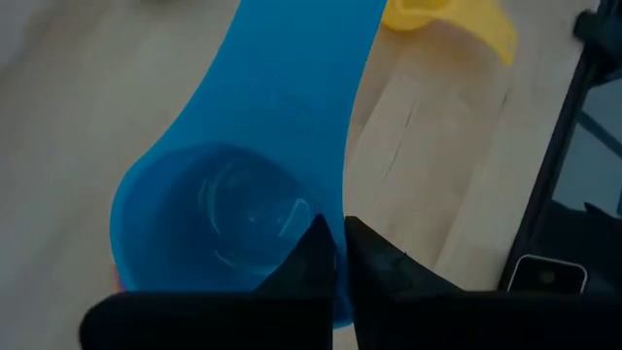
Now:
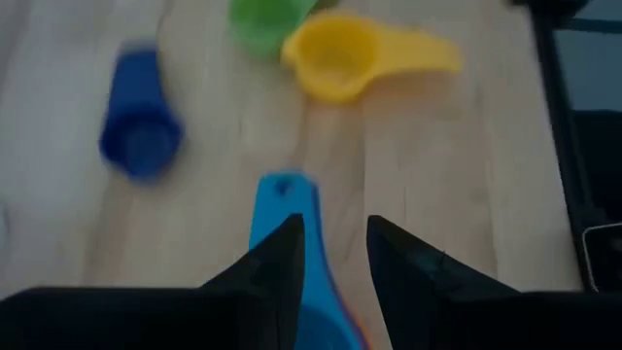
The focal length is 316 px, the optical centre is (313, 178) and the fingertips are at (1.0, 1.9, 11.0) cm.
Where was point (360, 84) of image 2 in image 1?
[421, 19]
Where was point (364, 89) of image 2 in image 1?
[422, 28]
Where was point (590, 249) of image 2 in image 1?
[518, 270]
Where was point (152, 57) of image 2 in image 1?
out of view
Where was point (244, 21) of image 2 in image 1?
out of view
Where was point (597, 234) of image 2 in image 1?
[532, 263]
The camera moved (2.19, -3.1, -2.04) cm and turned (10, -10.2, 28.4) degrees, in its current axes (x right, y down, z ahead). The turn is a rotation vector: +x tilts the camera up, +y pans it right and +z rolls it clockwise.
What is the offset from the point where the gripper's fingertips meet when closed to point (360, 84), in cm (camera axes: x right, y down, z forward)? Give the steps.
In image 1: (421, 19)
Lens distortion: small
Corrected for the turn = (421, 19) rotated by (-10, 10.2, -28.4) degrees = (398, 31)
Shift in y = 31 − 84 = -53 px
Pixels from centre = 31 − 178 = -147 px
Depth = (focal length × move down − pixels from centre × move ahead) / shift = (316 × (-3.1) − (-147) × (-2.04)) / (-53) = (-979.6 − 299.88) / (-53) = -1279.48 / (-53) = 24.1 cm
Right of the camera = (x − centre x) × depth / focal length = (360 − 313) × 24.1 / 316 = 3.6 cm
Down from the camera = (y − centre y) × depth / focal length = (84 − 178) × 24.1 / 316 = -7.2 cm
From the fingertips = (right, down, depth) − fingertips = (3.6, -7.2, 24.1) − (1.0, 1.9, 11.0) = (2.6, -9.1, 13.1) cm
Between the fingers? no
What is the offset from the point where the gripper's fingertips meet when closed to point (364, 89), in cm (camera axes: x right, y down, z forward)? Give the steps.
In image 1: (422, 28)
Lens distortion: small
Corrected for the turn = (422, 28) rotated by (-10, 10.2, -28.4) degrees = (403, 38)
Shift in y = 38 − 89 = -51 px
Pixels from centre = 38 − 178 = -140 px
Depth = (focal length × move down − pixels from centre × move ahead) / shift = (316 × (-3.1) − (-140) × (-2.04)) / (-51) = (-979.6 − 285.6) / (-51) = -1265.2 / (-51) = 24.8 cm
Right of the camera = (x − centre x) × depth / focal length = (364 − 313) × 24.8 / 316 = 4.0 cm
Down from the camera = (y − centre y) × depth / focal length = (89 − 178) × 24.8 / 316 = -7.0 cm
From the fingertips = (right, down, depth) − fingertips = (4.0, -7.0, 24.8) − (1.0, 1.9, 11.0) = (3.0, -8.9, 13.8) cm
Between the fingers? no
